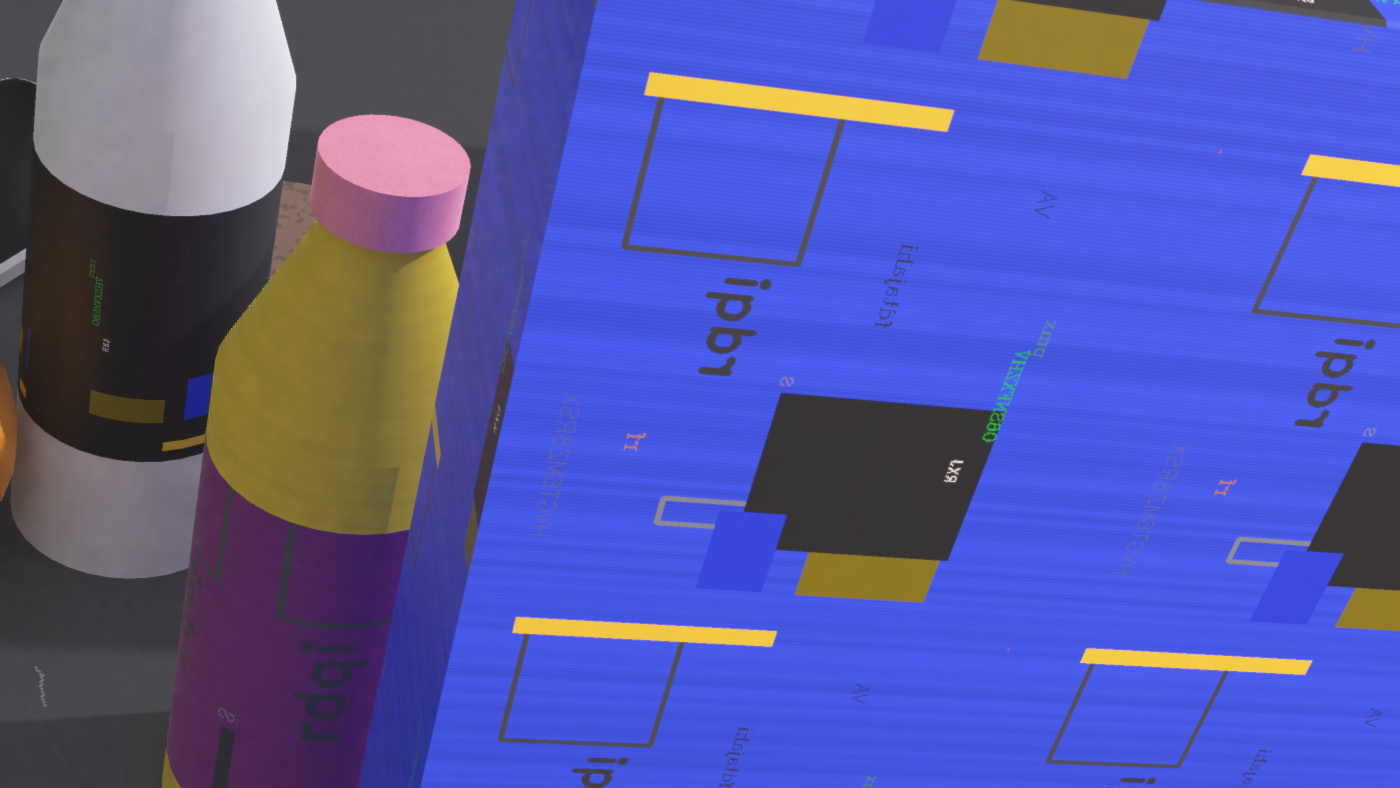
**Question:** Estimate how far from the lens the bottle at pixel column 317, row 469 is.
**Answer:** Roughly 0.442 m

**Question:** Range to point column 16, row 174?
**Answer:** Roughly 0.705 m

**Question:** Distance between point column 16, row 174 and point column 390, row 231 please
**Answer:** Roughly 0.324 m

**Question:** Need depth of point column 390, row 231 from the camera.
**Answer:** Roughly 0.425 m

